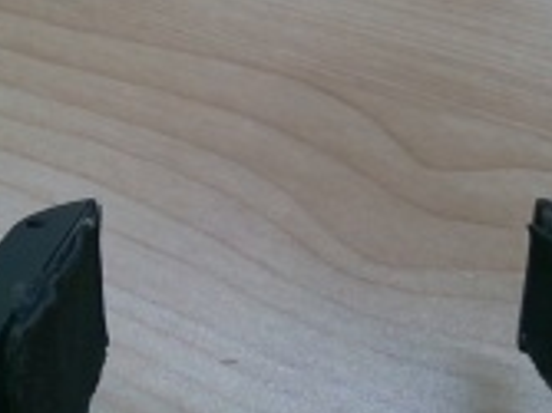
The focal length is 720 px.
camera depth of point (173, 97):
16cm
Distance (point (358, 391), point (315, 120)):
6cm
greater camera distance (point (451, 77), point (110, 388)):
Point (451, 77)
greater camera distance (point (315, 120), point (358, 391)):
Point (315, 120)
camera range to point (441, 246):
14cm
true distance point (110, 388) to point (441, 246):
7cm
